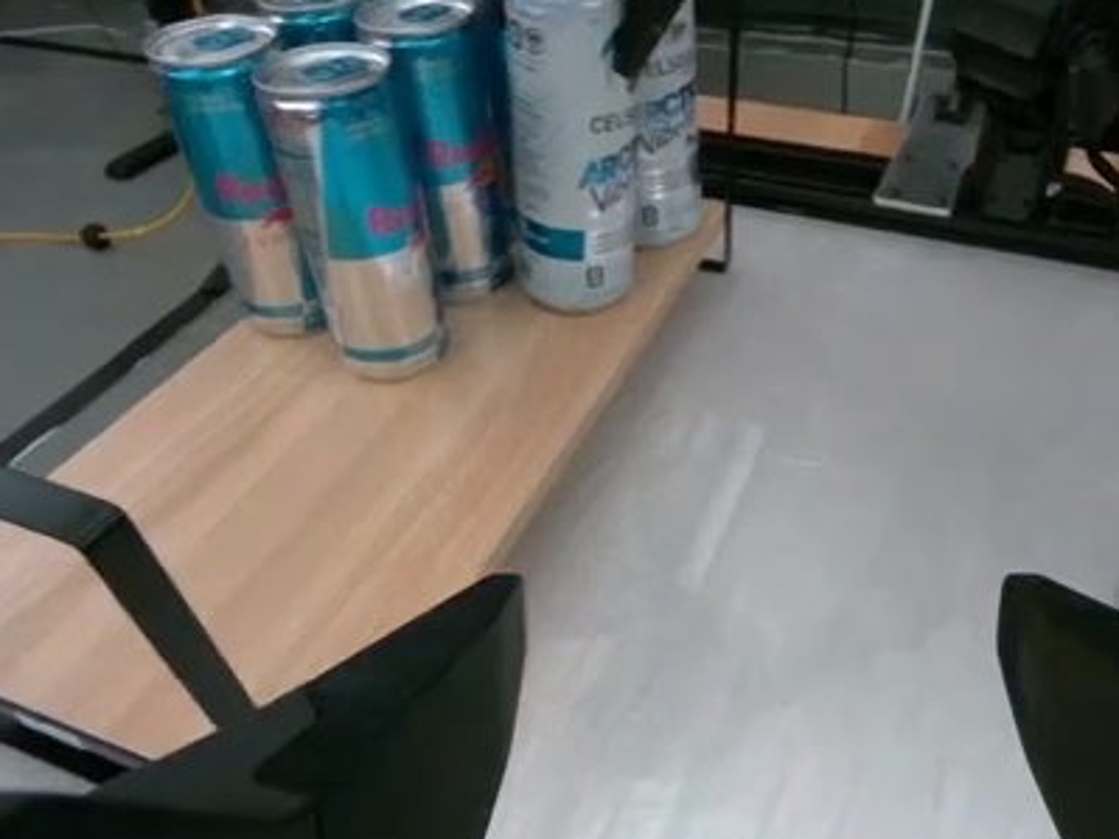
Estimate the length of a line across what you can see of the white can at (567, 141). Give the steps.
Actual size ~ 5.2 cm
Endpoints: (515, 144), (633, 138)
Size in pixels = sqrt((633 - 515)**2 + (144 - 138)**2) = 118 px
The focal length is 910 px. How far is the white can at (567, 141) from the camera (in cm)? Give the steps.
Distance = focal length * actual size / size in pixels = 910 * 5.2 / 118 = 40.1 cm
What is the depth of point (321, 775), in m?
0.06
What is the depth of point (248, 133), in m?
0.36
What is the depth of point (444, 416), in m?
0.39
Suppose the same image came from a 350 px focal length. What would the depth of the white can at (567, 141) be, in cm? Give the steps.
Distance = focal length * actual size / size in pixels = 350 * 5.2 / 118 = 15.4 cm
